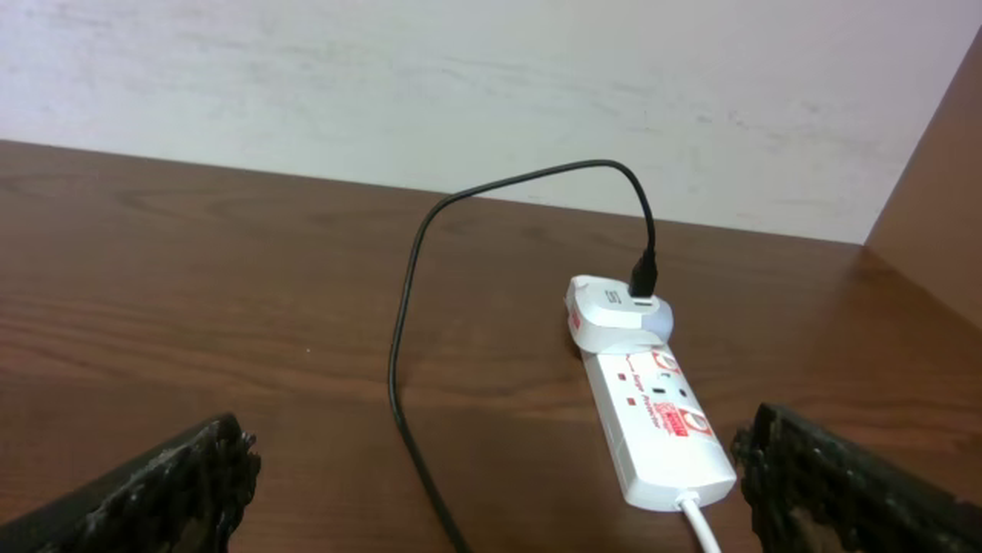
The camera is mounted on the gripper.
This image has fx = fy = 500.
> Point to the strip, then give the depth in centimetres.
(652,413), 29.8 cm
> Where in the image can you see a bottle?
I can't tell, because I don't see any bottle.
